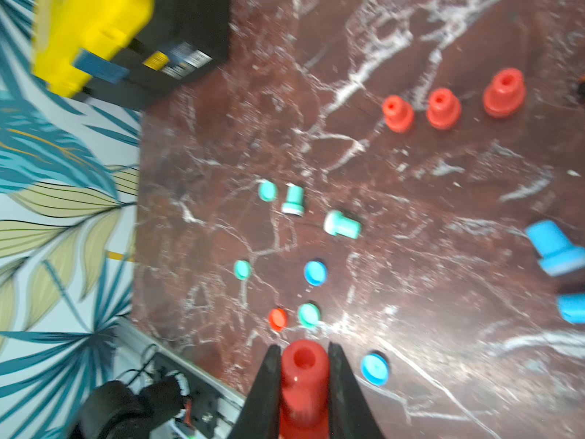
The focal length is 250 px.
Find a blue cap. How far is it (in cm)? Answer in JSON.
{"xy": [375, 366], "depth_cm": 26.2}
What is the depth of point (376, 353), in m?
0.265
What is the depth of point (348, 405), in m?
0.065
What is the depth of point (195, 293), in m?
0.452
